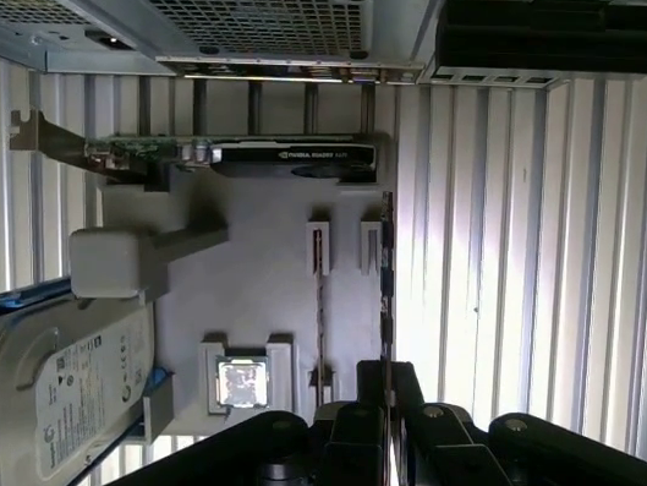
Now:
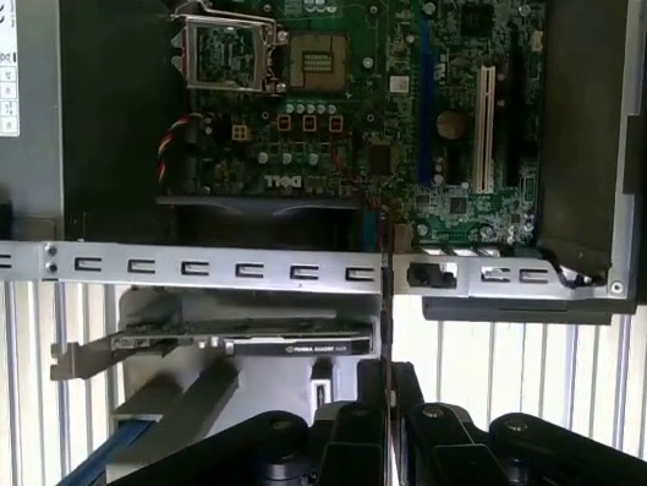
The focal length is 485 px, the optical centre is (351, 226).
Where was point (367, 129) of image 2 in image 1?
out of view
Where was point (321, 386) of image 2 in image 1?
[318, 230]
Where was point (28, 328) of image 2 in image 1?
[0, 178]
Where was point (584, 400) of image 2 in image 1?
[605, 261]
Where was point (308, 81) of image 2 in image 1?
out of view
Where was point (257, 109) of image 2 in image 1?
out of view
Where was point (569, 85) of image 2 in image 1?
out of view
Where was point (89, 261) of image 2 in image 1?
out of view
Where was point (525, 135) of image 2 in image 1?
out of view
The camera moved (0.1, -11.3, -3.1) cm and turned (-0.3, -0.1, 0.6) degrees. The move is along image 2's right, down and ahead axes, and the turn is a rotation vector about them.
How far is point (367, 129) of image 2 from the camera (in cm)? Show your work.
Match in image 1: out of view, so can't triangulate
Depth ≈ 34.4 cm
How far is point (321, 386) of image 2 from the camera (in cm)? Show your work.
Match in image 1: (318, 230)
Lens distortion: small
With the camera's turn undone = (318, 230) rotated by (0.3, 0.1, -0.6) degrees = (319, 228)
Disparity in y = 228 - 386 = -158 px
Pixels from centre = 228 - 226 = 2 px
Depth = (focal length × move down - pixels from centre × move ahead) / disparity = (485 × (-11.3) - 2 × (-3.1)) / (-158) = (-5480.5 - (-6.2)) / (-158) = -5474.3 / (-158) = 34.6 cm
